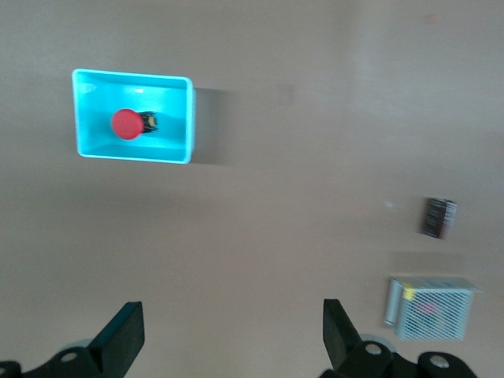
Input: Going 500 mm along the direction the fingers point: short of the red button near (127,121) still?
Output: no
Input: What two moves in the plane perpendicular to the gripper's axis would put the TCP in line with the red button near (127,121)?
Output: I'd say 150 mm to the left and 131 mm up.
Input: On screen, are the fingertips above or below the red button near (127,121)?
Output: In the frame, the fingertips are below the red button near (127,121).
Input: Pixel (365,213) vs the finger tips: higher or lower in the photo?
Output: Pixel (365,213) is higher in the photo.
